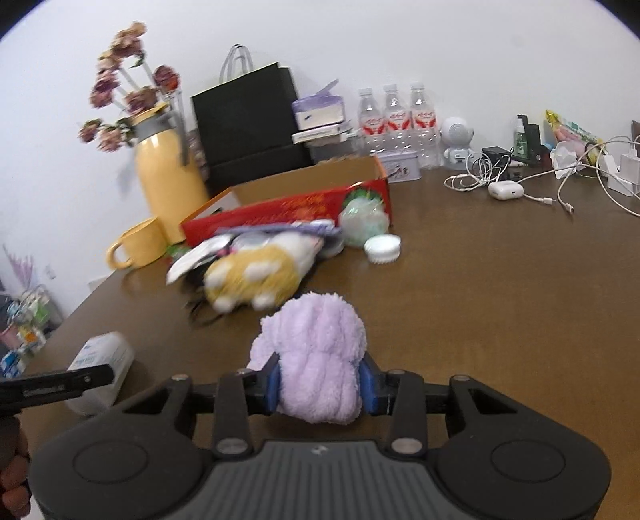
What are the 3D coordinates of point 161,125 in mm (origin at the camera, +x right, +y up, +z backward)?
(-334, 342, -490)

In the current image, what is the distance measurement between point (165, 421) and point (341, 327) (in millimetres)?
83

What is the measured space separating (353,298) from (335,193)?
14.5 centimetres

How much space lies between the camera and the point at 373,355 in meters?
0.216

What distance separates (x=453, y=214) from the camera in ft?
1.288

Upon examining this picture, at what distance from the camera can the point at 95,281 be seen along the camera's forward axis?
3.671 feet

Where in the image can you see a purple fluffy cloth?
(316, 352)

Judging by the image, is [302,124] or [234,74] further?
[234,74]

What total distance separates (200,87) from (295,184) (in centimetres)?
45.2

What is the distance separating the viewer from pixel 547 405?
0.446ft

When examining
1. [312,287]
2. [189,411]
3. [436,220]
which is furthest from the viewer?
[436,220]

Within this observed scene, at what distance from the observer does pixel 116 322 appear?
0.364 m

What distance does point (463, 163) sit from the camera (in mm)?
610

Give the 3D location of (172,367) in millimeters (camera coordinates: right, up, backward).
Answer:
(-142, -76, -253)

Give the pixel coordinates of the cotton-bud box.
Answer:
[102,360]

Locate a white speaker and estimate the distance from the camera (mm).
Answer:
(456,136), 572 mm

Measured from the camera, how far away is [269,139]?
23.82 inches

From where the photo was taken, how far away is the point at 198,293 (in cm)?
35.9

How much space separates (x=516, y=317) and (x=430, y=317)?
7.5 cm

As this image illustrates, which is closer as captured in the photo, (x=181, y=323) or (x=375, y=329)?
(x=375, y=329)

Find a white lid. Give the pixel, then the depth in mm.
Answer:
(382, 246), 318 mm
